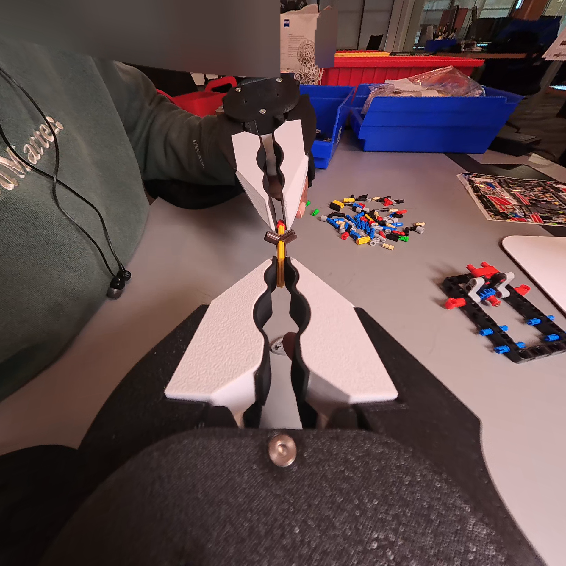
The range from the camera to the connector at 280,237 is 16.0 cm.
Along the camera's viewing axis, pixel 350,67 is 63.0 cm out.
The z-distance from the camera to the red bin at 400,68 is 63.4 cm.
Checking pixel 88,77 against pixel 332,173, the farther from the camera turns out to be pixel 332,173.
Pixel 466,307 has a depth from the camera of 22.0 cm.
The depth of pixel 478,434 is 14.9 cm.
